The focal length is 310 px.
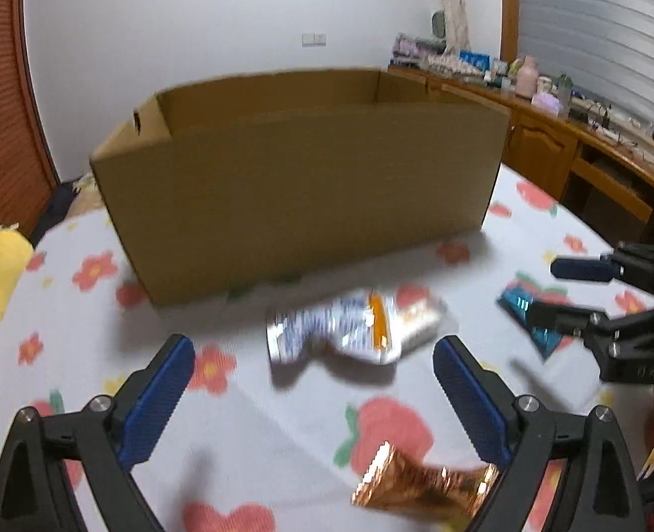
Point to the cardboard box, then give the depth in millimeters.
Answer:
(297, 186), 177 millimeters

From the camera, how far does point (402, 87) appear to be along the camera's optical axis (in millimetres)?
324

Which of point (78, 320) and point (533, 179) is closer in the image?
point (78, 320)

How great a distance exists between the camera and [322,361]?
178 millimetres

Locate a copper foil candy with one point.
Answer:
(418, 486)

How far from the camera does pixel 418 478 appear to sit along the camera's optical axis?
0.116 metres

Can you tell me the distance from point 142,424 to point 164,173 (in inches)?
4.89

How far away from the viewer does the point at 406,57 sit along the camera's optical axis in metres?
1.727

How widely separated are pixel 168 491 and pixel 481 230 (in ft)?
1.072

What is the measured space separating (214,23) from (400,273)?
1.959 metres

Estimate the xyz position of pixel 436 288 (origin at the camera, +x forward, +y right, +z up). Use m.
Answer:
(0.223, 0.083, -0.018)

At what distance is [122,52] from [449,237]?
6.690 feet

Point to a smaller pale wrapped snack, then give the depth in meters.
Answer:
(423, 316), 0.186 meters

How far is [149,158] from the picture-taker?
13.2cm

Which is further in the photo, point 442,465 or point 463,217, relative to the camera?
point 463,217

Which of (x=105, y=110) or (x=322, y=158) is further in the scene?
(x=105, y=110)

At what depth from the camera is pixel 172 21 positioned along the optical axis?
120.8cm

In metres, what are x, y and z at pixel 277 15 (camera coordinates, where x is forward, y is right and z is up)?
(1.435, -0.292, 1.559)

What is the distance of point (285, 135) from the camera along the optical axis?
0.500ft

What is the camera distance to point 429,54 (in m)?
1.635
